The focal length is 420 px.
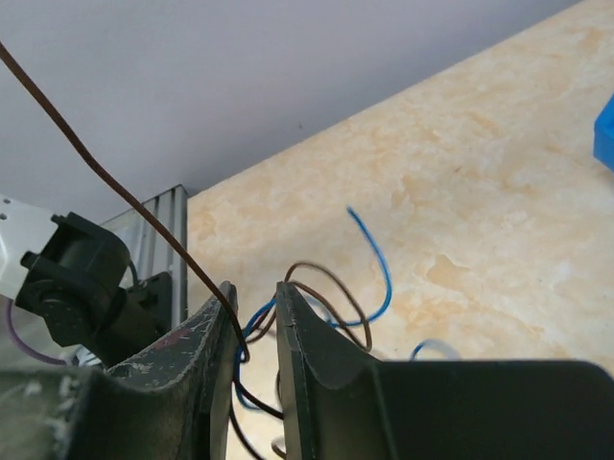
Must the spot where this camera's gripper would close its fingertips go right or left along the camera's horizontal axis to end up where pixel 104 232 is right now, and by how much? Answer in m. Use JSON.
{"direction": "left", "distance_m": 0.162}

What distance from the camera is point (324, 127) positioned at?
2.143ft

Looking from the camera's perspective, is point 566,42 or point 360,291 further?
point 566,42

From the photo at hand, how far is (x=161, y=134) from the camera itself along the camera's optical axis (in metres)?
0.603

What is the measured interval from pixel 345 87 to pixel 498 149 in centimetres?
26.9

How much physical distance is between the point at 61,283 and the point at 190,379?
289 mm

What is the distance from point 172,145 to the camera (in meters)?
0.616

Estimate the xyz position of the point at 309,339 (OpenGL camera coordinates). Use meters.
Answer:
(0.000, -0.024, -0.092)

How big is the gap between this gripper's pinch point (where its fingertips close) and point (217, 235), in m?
0.380

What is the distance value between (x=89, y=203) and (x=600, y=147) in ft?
2.127

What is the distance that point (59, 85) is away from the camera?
53.3cm

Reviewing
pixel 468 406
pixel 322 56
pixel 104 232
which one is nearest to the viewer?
pixel 468 406

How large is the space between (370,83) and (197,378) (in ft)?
2.021

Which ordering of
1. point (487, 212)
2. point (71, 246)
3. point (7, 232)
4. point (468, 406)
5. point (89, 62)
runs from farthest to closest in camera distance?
point (89, 62) → point (487, 212) → point (71, 246) → point (7, 232) → point (468, 406)

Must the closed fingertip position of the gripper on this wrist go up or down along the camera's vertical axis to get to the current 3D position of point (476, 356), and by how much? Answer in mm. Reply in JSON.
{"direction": "down", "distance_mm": 64}

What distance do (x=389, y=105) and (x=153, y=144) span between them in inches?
13.63

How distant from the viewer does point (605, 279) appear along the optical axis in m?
0.297

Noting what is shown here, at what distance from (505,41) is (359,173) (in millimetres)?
298

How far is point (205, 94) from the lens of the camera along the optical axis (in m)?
0.585

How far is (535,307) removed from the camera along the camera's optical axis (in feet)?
0.985

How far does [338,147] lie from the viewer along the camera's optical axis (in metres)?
0.556

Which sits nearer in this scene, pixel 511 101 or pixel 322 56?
pixel 511 101

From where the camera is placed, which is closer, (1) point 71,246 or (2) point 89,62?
(1) point 71,246

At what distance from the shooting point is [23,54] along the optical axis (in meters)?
0.501

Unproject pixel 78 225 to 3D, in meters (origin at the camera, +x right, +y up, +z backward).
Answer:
(-0.196, 0.004, -0.338)

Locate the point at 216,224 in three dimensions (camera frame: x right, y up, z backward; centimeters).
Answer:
(-11.9, 0.7, -53.4)

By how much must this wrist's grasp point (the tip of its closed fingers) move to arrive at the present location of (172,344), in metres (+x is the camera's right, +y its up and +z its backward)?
(-0.011, -0.003, 0.062)
